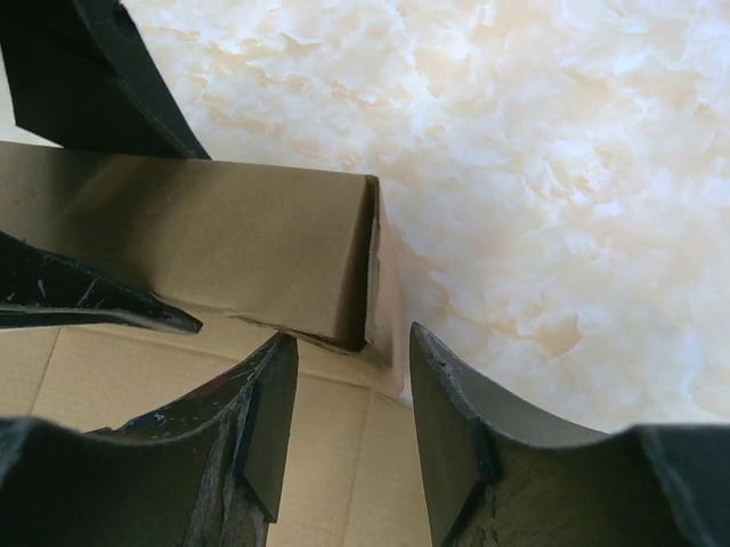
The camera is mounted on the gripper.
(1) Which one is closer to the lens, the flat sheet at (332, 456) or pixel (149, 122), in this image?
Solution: pixel (149, 122)
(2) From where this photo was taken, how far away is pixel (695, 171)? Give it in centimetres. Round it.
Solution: approx. 21 centimetres
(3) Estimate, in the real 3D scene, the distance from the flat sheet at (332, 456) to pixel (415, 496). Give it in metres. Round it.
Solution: approx. 0.04 metres
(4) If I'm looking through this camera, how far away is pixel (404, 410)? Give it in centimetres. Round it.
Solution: approx. 20 centimetres
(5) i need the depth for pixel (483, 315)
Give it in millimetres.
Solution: approx. 208 millimetres
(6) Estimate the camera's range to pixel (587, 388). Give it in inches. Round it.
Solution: approx. 8 inches
